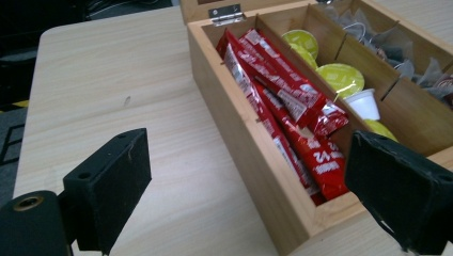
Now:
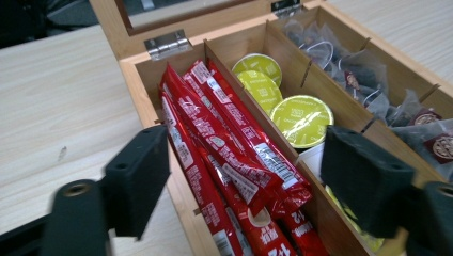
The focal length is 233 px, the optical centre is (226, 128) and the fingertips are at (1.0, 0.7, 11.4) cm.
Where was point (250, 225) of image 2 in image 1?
[298, 135]
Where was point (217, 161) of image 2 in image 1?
[271, 92]
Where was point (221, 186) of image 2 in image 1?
[274, 110]
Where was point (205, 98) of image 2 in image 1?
[258, 54]
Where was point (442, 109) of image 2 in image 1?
out of view
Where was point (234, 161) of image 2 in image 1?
[288, 87]
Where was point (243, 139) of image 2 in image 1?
[291, 80]
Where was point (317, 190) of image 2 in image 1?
[354, 118]
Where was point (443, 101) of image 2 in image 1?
out of view
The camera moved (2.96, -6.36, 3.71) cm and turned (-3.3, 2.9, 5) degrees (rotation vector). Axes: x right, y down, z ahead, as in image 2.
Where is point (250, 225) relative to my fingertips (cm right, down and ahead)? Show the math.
Match in image 1: (298, 135)
Lens distortion: small
With the camera's turn undone = (298, 135) rotated by (3.3, -2.9, -5) degrees = (285, 116)
Parallax in y = 116 - 225 = -109 px
Pixels from centre = 116 - 128 = -12 px
Depth = (focal length × move down - pixels from centre × move ahead) / parallax = (233 × (-6.36) - (-12) × 3.71) / (-109) = (-1481.88 - (-44.52)) / (-109) = -1437.36 / (-109) = 13.2 cm
Right of the camera = (x - centre x) × depth / focal length = (250 - 226) × 13.2 / 233 = 1.4 cm
Down from the camera = (y - centre y) × depth / focal length = (225 - 128) × 13.2 / 233 = 5.5 cm
From the fingertips = (right, down, depth) - fingertips = (1.4, 5.5, 13.2) - (1.0, 0.7, 11.4) = (0.4, 4.8, 1.8) cm
Would closing now pinch that exact spot? no
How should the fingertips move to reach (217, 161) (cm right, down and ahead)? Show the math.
Match in image 1: (271, 92)
Lens distortion: small
With the camera's turn undone = (271, 92) rotated by (3.3, -2.9, -5) degrees = (255, 75)
Parallax in y = 75 - 161 = -86 px
Pixels from centre = 75 - 128 = -53 px
Depth = (focal length × move down - pixels from centre × move ahead) / parallax = (233 × (-6.36) - (-53) × 3.71) / (-86) = (-1481.88 - (-196.63)) / (-86) = -1285.25 / (-86) = 14.9 cm
Right of the camera = (x - centre x) × depth / focal length = (217 - 226) × 14.9 / 233 = -0.6 cm
Down from the camera = (y - centre y) × depth / focal length = (161 - 128) × 14.9 / 233 = 2.1 cm
From the fingertips = (right, down, depth) - fingertips = (-0.6, 2.1, 14.9) - (1.0, 0.7, 11.4) = (-1.6, 1.4, 3.5) cm
Would closing now pinch that exact spot? no
